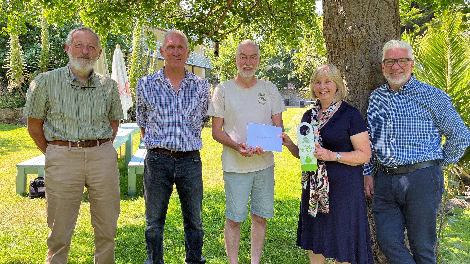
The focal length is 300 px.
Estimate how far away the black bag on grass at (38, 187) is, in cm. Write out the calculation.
Edge pixels: (38, 176), (38, 197)
True span ≈ 36.8 cm
Apparent span = 197 - 176 = 21 px
Depth = focal length × true span / apparent span = 300 × 36.8 / 21 = 525.7 cm
